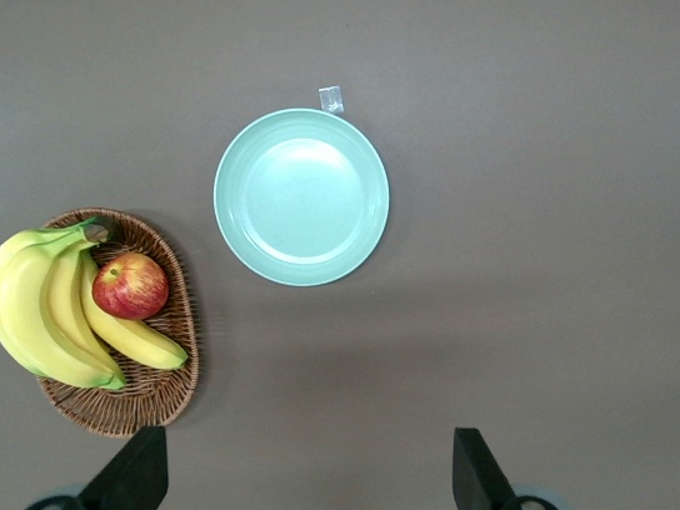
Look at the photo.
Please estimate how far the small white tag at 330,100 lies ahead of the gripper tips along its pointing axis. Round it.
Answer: To be level with the small white tag at 330,100, the gripper must still advance 0.40m.
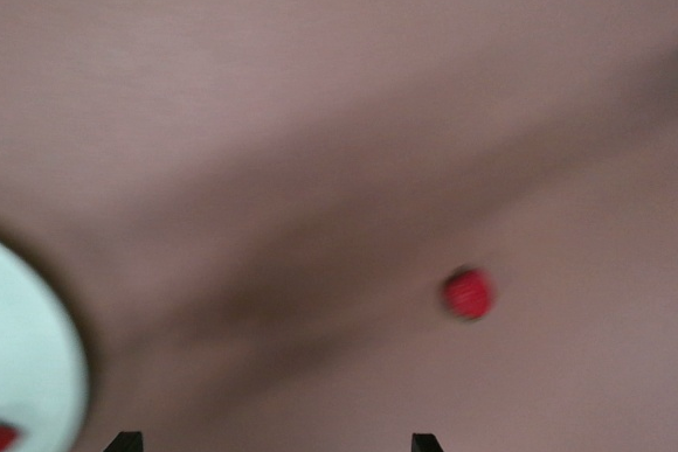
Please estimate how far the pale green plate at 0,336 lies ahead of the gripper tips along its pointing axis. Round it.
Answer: To be level with the pale green plate at 0,336, the gripper must still advance 0.10m.
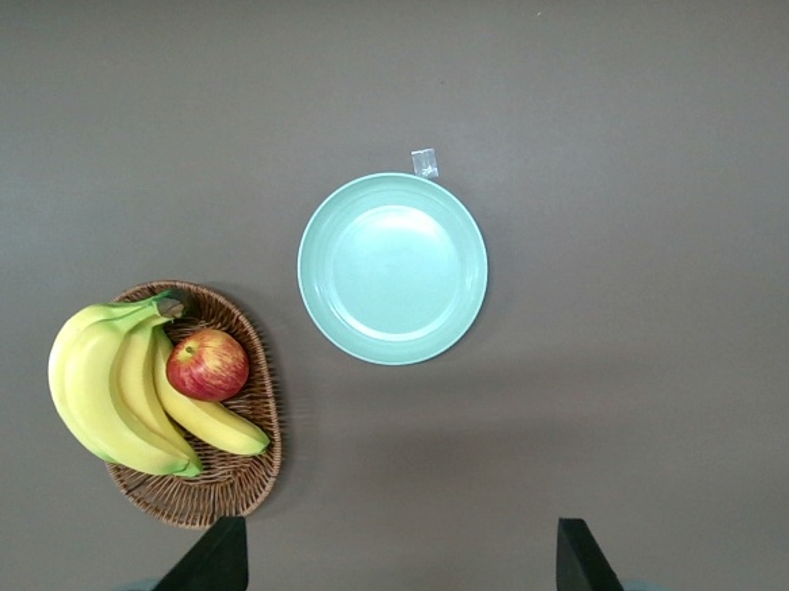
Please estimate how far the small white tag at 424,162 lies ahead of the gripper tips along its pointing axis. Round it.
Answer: To be level with the small white tag at 424,162, the gripper must still advance 0.40m.
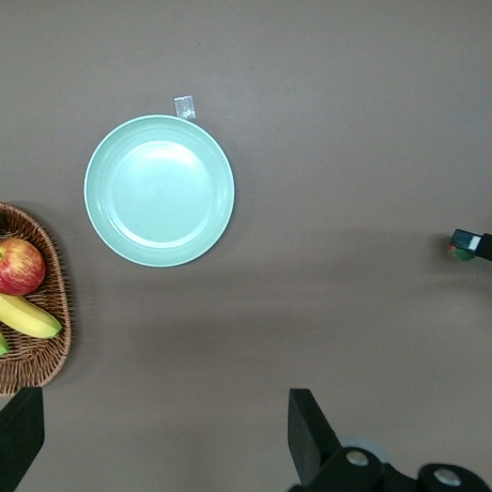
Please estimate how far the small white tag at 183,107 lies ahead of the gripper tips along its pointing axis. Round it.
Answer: To be level with the small white tag at 183,107, the gripper must still advance 0.40m.
